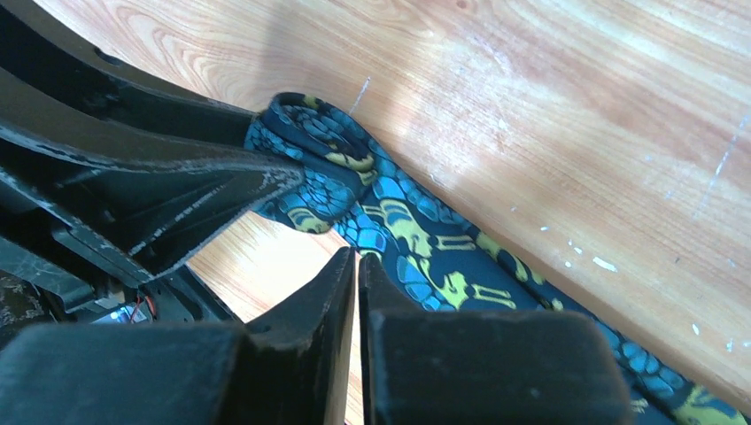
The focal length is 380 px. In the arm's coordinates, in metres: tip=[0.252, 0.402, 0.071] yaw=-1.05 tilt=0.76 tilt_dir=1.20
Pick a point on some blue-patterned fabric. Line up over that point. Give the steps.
Blue-patterned fabric: at (446, 265)
Going straight down, the gripper lands at: (404, 224)
Offset right in the picture: about 0.023 m
Offset up in the picture: about -0.017 m
Picture right, in the arm's axes = (cos(yaw), sin(yaw)) = (cos(-1.05), sin(-1.05)) = (0.498, -0.867)
Picture up, in the arm's axes = (-sin(yaw), cos(yaw)) = (0.867, 0.498)
Move = offset right * picture right + offset up * picture up = 0.023 * (0.498, -0.867) + (-0.017) * (0.867, 0.498) = (-0.003, -0.028) m
New position = tip + move = (0.252, 0.402) + (-0.003, -0.028) = (0.249, 0.374) m
Distance to move = sqrt((-0.003)^2 + (-0.028)^2) = 0.028 m
Lined up to begin with (within 0.02 m)? 0.028 >= 0.02, so no
